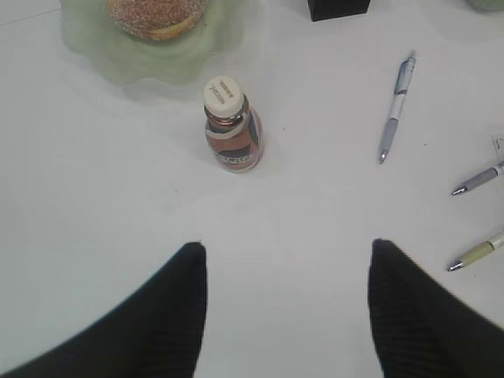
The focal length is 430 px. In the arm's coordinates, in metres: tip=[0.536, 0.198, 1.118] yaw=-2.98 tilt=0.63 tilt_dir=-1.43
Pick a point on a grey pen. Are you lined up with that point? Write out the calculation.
Grey pen: pixel (407, 67)
Spot straight below the gripper: (279, 274)
Gap right in the image ≈ 0.153 m
Gap up in the image ≈ 0.242 m
Image right, in the arm's axes = (cos(yaw), sin(yaw)) = (cos(-2.98), sin(-2.98)) = (-0.987, -0.161)
Image up, in the arm's axes = (-sin(yaw), cos(yaw)) = (0.161, -0.987)
Move = gap right × image right + gap up × image up = 0.153 × (-0.987, -0.161) + 0.242 × (0.161, -0.987) = (-0.112, -0.263) m
New position = tip + move = (0.536, 0.198) + (-0.112, -0.263) = (0.424, -0.065) m
Distance to move = √((-0.112)² + (-0.263)²) = 0.286 m
Lined up (within 0.02 m)? 0.286 ≥ 0.02, so no
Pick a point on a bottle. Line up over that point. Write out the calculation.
Bottle: pixel (234, 129)
Spot straight below the gripper: (279, 274)
Gap right in the image ≈ -0.042 m
Gap up in the image ≈ 0.122 m
Image right, in the arm's axes = (cos(yaw), sin(yaw)) = (cos(-2.98), sin(-2.98)) = (-0.987, -0.161)
Image up, in the arm's axes = (-sin(yaw), cos(yaw)) = (0.161, -0.987)
Move = gap right × image right + gap up × image up = -0.042 × (-0.987, -0.161) + 0.122 × (0.161, -0.987) = (0.061, -0.114) m
New position = tip + move = (0.536, 0.198) + (0.061, -0.114) = (0.597, 0.084) m
Distance to move = √(0.061² + (-0.114)²) = 0.129 m
Lined up before the move (within 0.02 m)? 0.129 ≥ 0.02, so no
